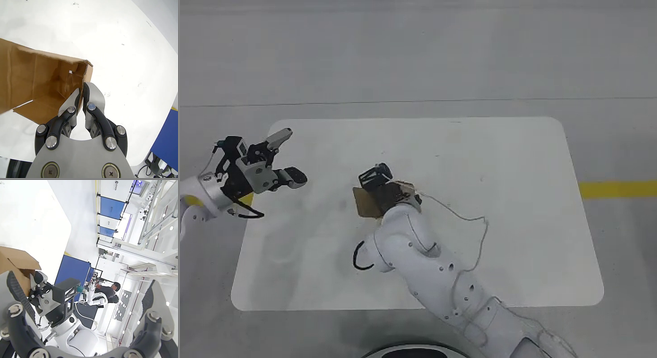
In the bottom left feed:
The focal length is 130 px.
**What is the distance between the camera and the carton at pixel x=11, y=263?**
I'd say 29.6 centimetres.

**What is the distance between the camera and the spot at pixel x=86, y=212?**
I'd say 374.2 centimetres.

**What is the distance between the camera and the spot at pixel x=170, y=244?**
I'd say 808.6 centimetres.

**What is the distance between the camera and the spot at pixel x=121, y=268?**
I'd say 902.5 centimetres.

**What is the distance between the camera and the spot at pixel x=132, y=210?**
I'd say 811.7 centimetres.

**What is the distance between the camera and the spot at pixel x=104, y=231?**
I'd say 710.4 centimetres.

